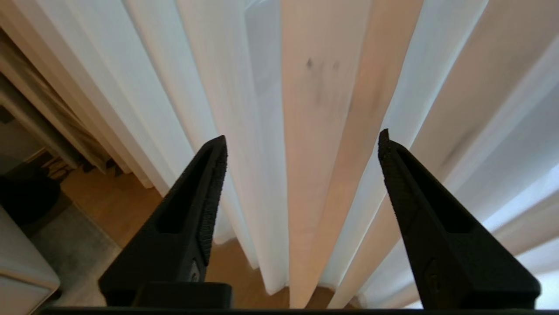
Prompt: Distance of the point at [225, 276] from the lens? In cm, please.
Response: 118 cm

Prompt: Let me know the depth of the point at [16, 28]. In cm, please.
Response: 80 cm

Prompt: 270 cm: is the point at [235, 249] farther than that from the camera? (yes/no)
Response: no

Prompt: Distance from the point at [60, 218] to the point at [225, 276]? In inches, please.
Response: 35 in

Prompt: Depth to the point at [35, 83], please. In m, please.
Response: 1.05 m

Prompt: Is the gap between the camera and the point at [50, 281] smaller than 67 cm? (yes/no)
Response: no

